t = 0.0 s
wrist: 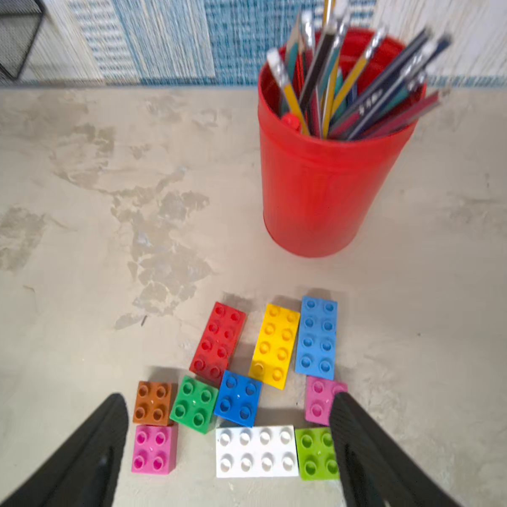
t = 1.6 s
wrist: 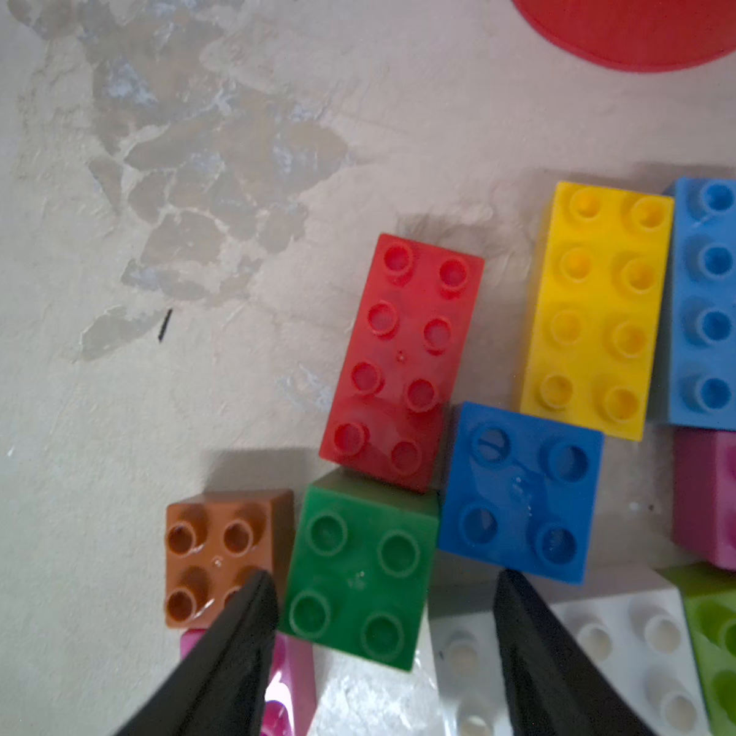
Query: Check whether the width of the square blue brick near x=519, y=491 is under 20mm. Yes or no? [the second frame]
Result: no
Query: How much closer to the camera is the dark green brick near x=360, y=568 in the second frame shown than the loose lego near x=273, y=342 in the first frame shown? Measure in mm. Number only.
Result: 170
